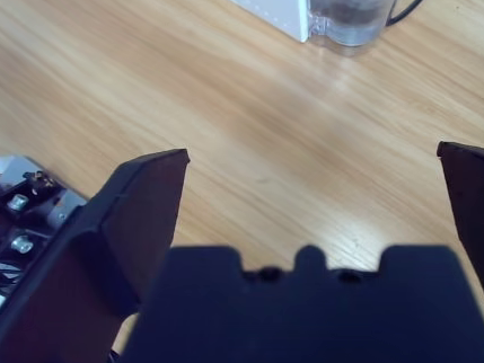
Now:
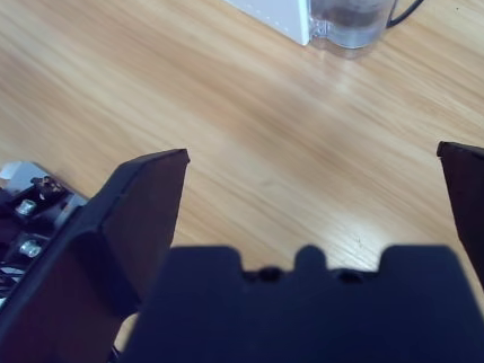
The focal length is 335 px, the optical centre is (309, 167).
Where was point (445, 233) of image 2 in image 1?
[443, 234]
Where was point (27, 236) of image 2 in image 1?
[19, 231]
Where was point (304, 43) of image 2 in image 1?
[302, 40]
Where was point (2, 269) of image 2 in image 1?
out of view
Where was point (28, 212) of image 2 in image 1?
[20, 207]
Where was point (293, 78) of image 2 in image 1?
[292, 75]
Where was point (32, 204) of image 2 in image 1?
[24, 199]
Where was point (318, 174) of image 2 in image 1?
[315, 172]
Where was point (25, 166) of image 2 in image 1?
[18, 160]
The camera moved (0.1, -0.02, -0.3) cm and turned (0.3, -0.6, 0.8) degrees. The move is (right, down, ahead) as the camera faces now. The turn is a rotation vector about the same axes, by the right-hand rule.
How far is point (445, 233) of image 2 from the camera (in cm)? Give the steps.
In image 1: (443, 234)
Lens distortion: small
Without the rotation = (443, 234) rotated by (-0.3, 0.6, -0.8) degrees = (448, 234)
Parallax in x = 448 - 445 = 3 px, too small to triangulate
Depth ≈ 34.9 cm
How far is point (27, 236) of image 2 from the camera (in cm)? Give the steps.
In image 1: (19, 231)
Lens distortion: small
Without the rotation = (19, 231) rotated by (-0.3, 0.6, -0.8) degrees = (26, 236)
Parallax in x = 26 - 27 = -1 px, too small to triangulate
Depth ≈ 31.0 cm
